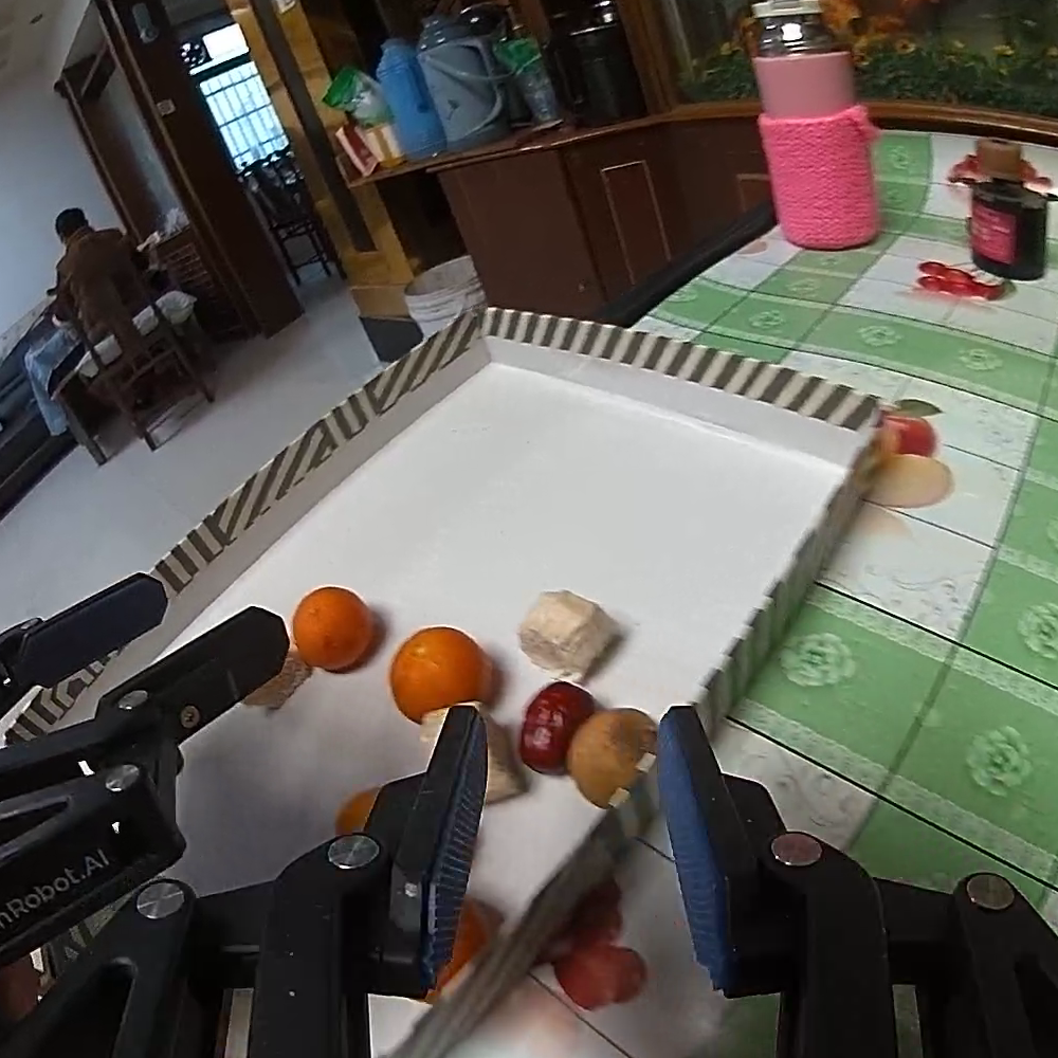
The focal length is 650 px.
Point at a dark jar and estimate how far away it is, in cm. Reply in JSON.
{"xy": [1008, 230], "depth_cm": 30.2}
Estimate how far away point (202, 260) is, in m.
2.95
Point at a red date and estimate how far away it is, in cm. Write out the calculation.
Position in the image: (553, 727)
Edge pixels: (531, 769), (572, 685)
Size in the image = sqrt((572 - 531)^2 + (769 - 685)^2) = 93 px
Physical size: about 2.7 cm
Distance from the camera = focal length * physical size / size in the image = 650 * 2.7 / 93 = 18.9 cm
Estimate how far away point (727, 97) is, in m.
1.07
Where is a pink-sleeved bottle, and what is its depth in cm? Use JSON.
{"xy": [816, 129], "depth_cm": 33.4}
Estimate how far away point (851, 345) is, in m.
0.31
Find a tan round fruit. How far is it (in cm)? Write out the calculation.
Position in the image: (609, 753)
Edge pixels: (582, 795), (634, 710)
Size in the image = sqrt((634 - 582)^2 + (795 - 710)^2) = 100 px
Physical size: about 2.6 cm
Distance from the camera = focal length * physical size / size in the image = 650 * 2.6 / 100 = 16.9 cm
